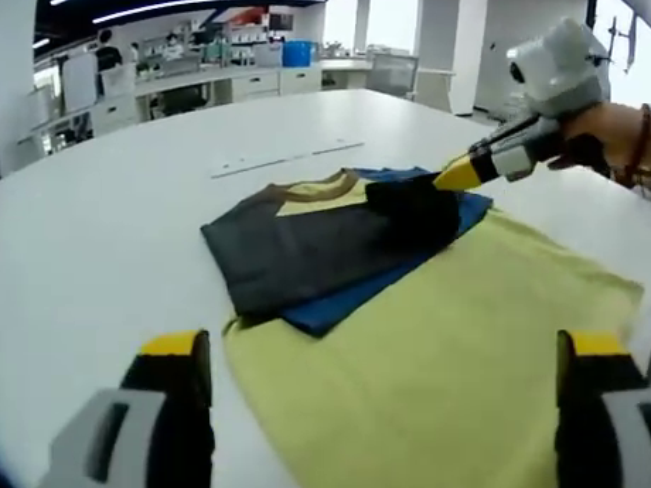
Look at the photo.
(1) Please verify whether the lens is less than 400 cm from point (173, 82). Return JSON.
Solution: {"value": true}
(2) How much distance separates the camera from the pale yellow template seen at (467, 358)? Report lengths in cm. Return JSON.
Solution: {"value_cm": 19.3}
(3) I want to know how far point (154, 314) is from the camera. Report lengths in cm. Return JSON.
Solution: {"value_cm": 23.3}
(4) Need to know if point (578, 34) is further from the camera than point (406, 159). Return JSON.
Solution: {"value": false}
(5) Answer this for the image: point (259, 16) closer to the camera than point (154, 273)? Return JSON.
Solution: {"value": false}
(6) From where this photo was taken, how far away is point (426, 64)? Report lengths in cm. Return JSON.
Solution: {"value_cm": 375.1}
(7) The pale yellow template seen at (467, 358) to point (578, 34), how far? Report lengths in cm. Return JSON.
Solution: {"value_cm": 26.9}
